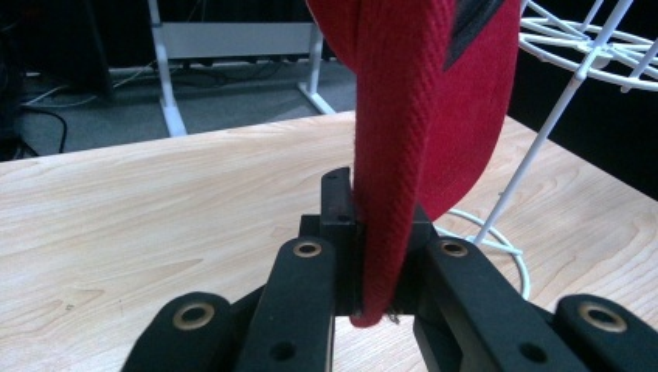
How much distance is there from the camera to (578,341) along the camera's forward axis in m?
0.053

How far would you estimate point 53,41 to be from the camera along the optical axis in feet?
4.362

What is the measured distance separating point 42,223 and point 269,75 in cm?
192.9

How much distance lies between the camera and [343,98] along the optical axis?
194.9 cm

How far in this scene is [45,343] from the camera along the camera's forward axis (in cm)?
21.7

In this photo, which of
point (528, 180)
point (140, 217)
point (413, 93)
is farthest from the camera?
point (528, 180)

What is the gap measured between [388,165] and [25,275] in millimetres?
307

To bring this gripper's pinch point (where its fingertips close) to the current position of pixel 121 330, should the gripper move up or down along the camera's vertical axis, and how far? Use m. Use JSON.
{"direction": "down", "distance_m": 0.092}

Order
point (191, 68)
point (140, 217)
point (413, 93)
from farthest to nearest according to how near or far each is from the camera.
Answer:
point (191, 68) > point (140, 217) > point (413, 93)

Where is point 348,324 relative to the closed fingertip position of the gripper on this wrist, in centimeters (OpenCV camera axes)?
(0.5, 9.8, 14.3)

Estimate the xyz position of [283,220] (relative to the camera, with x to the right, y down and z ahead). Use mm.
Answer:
(-45, 34, 330)

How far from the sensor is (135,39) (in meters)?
1.731

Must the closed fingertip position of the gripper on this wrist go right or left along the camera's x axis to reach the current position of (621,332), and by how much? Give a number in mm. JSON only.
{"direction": "right", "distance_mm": 36}

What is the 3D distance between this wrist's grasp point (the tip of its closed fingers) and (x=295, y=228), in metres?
0.218

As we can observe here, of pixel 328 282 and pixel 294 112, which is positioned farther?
pixel 294 112

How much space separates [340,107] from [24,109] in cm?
143.8

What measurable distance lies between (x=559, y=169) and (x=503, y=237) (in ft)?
0.718

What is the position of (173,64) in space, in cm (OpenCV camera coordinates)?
(-86.9, -68.1, 186.5)

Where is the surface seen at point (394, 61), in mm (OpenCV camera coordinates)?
(12, -23, 62)

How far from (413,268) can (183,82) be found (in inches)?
79.79

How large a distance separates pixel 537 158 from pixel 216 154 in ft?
1.498

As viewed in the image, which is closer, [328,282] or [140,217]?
[328,282]

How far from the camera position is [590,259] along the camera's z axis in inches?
13.77

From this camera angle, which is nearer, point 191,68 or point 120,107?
point 120,107

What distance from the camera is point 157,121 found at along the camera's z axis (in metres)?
1.516

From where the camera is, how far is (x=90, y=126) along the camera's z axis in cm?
141.8

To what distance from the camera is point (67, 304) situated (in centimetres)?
23.7
